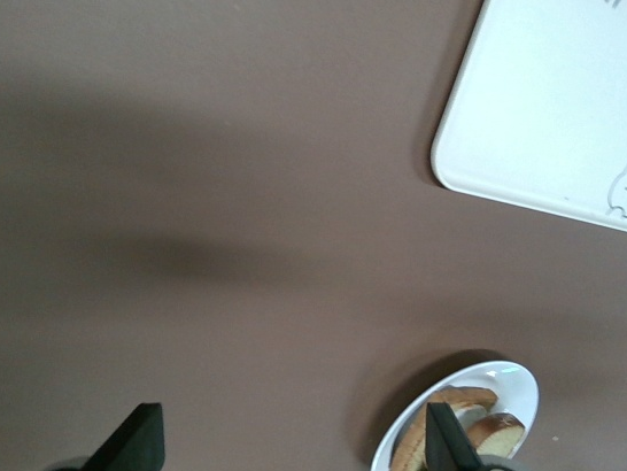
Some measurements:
### closer to camera: point (509, 236) or point (575, 331)?
Point (509, 236)

### What is the depth value of the plate at pixel (516, 381)?
Approximately 48.6 cm

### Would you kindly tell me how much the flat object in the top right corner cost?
I'm sorry, but the photo can't show what it cost.

### Tell me the distance from the camera to point (582, 295).
Approximately 51.7 cm

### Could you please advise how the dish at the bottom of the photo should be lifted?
Keep it level and grip gently.

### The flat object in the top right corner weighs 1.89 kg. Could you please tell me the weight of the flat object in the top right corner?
It weighs 1.89 kg.

### closest to cam between point (216, 58) and point (556, 321)?
Point (216, 58)

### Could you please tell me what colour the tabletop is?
The tabletop is a greyish brown.

